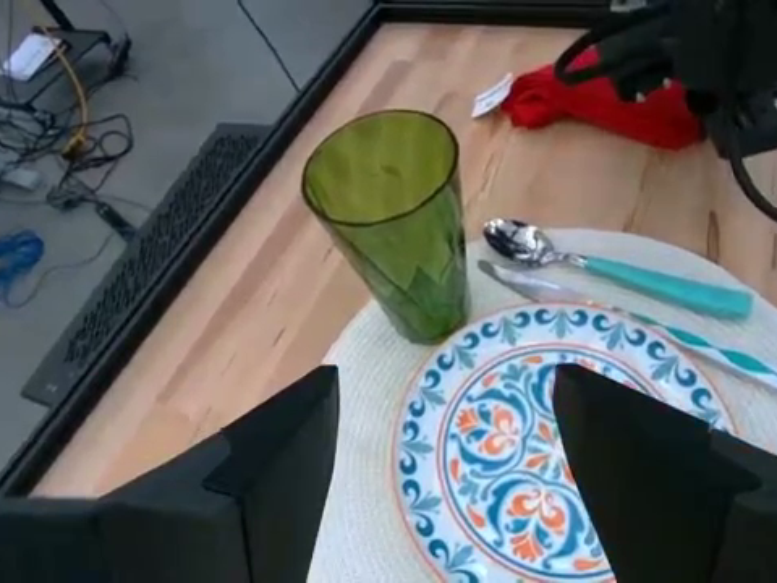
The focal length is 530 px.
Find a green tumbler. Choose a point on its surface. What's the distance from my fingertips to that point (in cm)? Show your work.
Where the fingertips would meet: pixel (449, 388), depth ≈ 11.0 cm
Green tumbler: pixel (381, 172), depth ≈ 34.0 cm
Forward = object depth - fingertip depth = 34.0 - 11.0 = 23.0 cm
Right of the fingertips ≈ -2.3 cm
Down from the fingertips ≈ -10.0 cm
Total distance = √(forward² + right² + down²) = √(23.0² + (-2.3)² + (-10.0)²) = 25.2 cm
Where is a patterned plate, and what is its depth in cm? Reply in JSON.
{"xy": [491, 507], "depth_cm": 32.2}
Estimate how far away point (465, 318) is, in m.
0.401
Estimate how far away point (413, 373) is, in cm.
39.2
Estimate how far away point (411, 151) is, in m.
0.326
